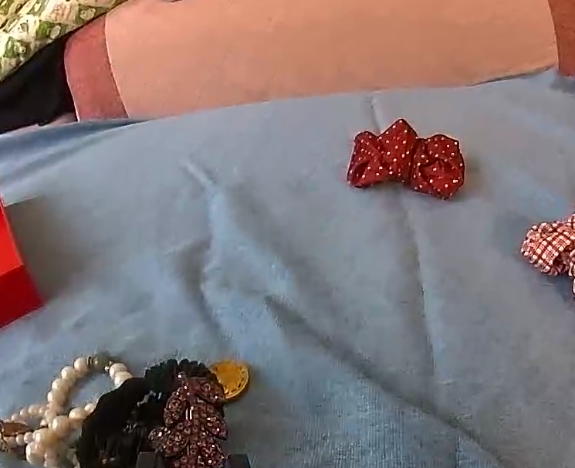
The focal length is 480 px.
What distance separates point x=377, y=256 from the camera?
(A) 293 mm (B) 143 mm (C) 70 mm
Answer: A
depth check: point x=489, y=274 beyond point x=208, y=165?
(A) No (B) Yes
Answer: A
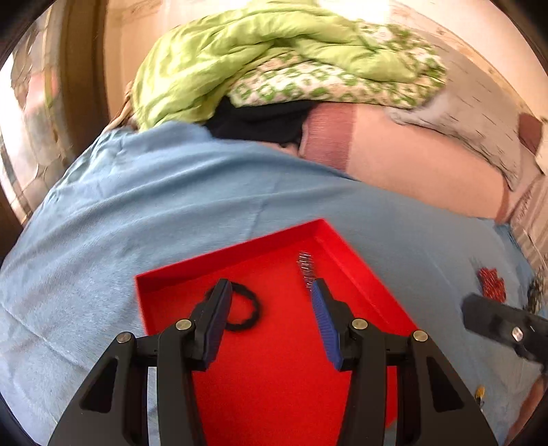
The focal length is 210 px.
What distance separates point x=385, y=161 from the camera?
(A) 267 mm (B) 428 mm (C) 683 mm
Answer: B
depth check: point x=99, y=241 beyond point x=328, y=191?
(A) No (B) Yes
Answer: A
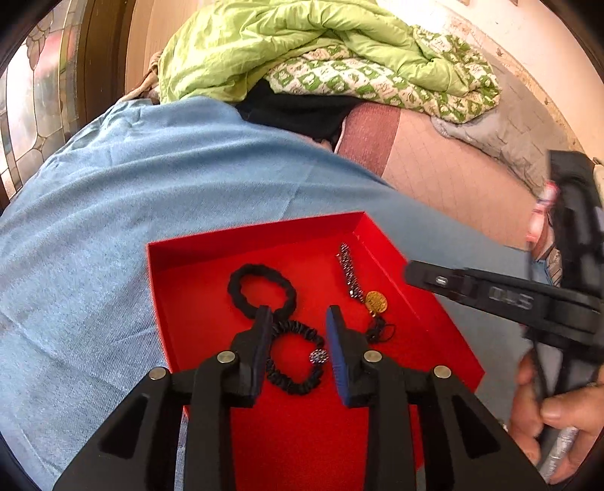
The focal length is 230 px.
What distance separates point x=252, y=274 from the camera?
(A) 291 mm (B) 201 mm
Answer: B
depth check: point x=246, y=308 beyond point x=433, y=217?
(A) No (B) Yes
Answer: A
